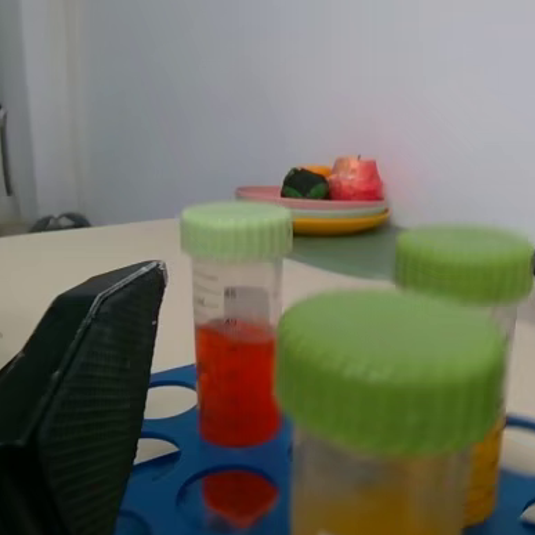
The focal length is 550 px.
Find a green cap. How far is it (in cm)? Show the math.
Location: (387, 372)
Opposite edges: (277, 367), (502, 378)
Span in pixels = sqrt((502 - 277)**2 + (378 - 367)**2) = 225 px
Real span ~ 2.9 cm
Distance = focal length * real span / span in pixels = 550 * 2.9 / 225 = 7.1 cm
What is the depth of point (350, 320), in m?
0.078
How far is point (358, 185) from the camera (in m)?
0.687
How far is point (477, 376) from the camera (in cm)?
6.7
